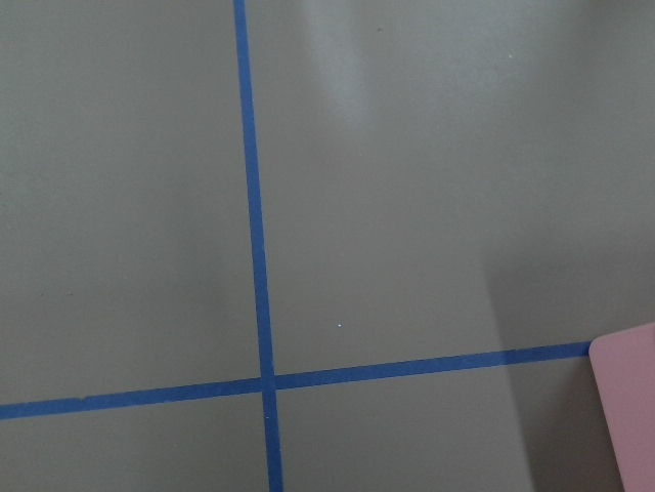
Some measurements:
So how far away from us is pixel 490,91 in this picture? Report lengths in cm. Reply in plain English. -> The range from the camera to pixel 490,91 is 39.5 centimeters.
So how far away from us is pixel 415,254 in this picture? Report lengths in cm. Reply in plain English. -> The range from the camera to pixel 415,254 is 36.3 centimeters.
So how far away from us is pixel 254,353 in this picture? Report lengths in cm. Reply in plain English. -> The range from the camera to pixel 254,353 is 34.7 centimeters.
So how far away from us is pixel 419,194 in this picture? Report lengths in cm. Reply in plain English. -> The range from the camera to pixel 419,194 is 37.4 centimeters.
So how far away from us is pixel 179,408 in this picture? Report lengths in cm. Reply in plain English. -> The range from the camera to pixel 179,408 is 33.8 centimeters.
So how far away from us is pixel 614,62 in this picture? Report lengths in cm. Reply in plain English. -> The range from the camera to pixel 614,62 is 40.0 centimeters.
